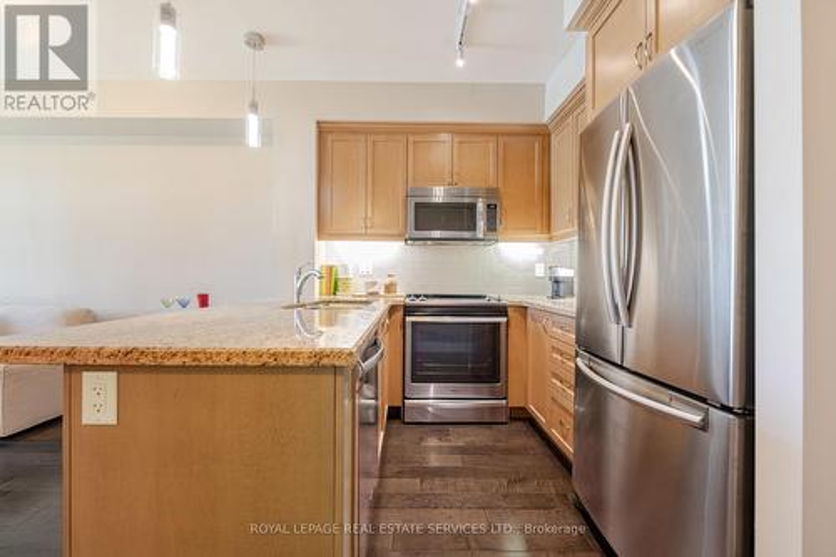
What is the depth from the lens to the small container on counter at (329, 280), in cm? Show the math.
Edges: (328, 263), (328, 296)
Actual size across the line of sight ~ 28.0 cm
Size in the image = 296 - 263 = 33 px
Focal length ~ 410 px
Depth = focal length * actual size / size in the image = 410 * 28.0 / 33 = 347.9 cm
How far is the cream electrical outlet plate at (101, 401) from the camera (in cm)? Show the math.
Edges: (99, 370), (99, 425)
Actual size across the line of sight ~ 12.7 cm
Size in the image = 425 - 370 = 55 px
Depth = focal length * actual size / size in the image = 410 * 12.7 / 55 = 94.7 cm
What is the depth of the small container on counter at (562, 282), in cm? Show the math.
Edges: (559, 266), (559, 298)
Actual size across the line of sight ~ 25.3 cm
Size in the image = 298 - 266 = 32 px
Depth = focal length * actual size / size in the image = 410 * 25.3 / 32 = 324.2 cm
